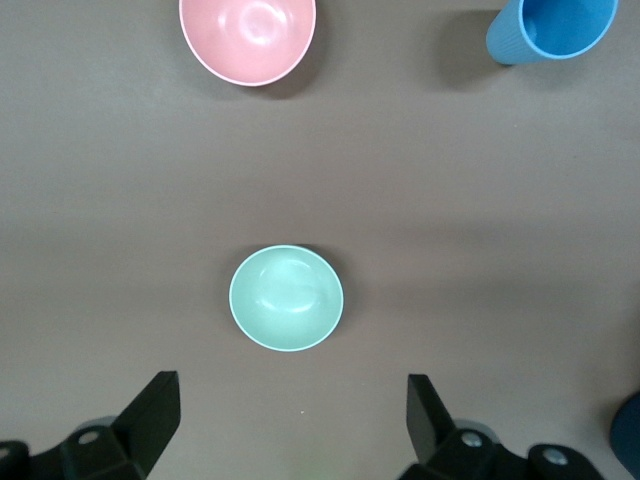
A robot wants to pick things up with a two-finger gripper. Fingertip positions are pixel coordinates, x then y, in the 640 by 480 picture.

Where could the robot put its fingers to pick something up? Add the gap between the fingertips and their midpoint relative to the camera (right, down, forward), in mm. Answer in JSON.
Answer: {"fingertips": [[290, 294], [298, 354]], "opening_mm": 84, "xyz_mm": [-35, 107, 498]}

